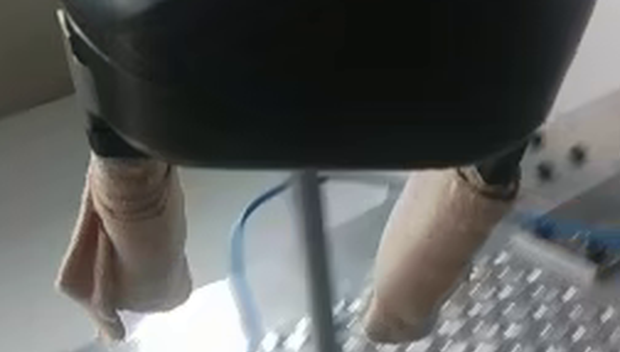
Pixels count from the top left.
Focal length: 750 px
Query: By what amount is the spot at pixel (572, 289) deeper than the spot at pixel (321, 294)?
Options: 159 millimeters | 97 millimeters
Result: 97 millimeters
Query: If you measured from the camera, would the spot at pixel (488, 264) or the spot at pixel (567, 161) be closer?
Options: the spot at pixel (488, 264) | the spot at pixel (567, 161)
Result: the spot at pixel (488, 264)
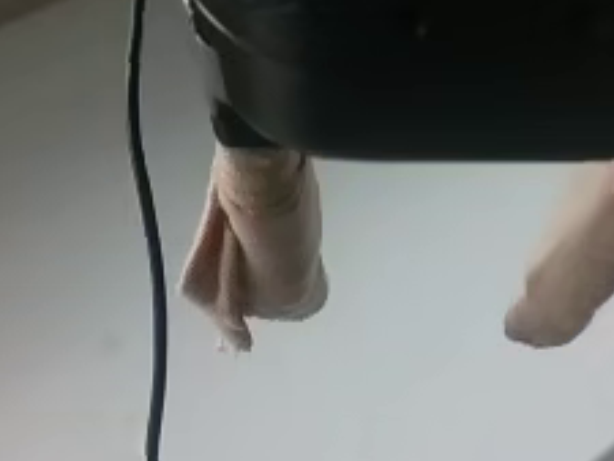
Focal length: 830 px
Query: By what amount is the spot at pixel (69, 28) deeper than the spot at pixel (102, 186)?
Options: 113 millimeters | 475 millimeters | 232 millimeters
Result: 475 millimeters
